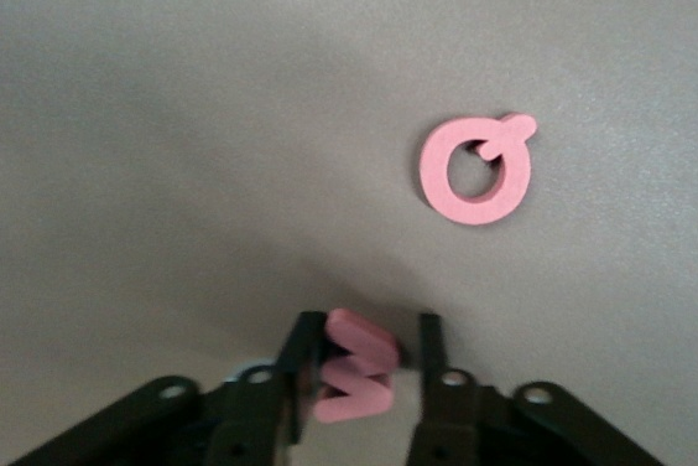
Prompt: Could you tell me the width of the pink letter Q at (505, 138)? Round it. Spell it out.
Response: three centimetres

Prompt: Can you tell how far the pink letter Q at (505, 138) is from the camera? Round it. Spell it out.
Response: fourteen centimetres

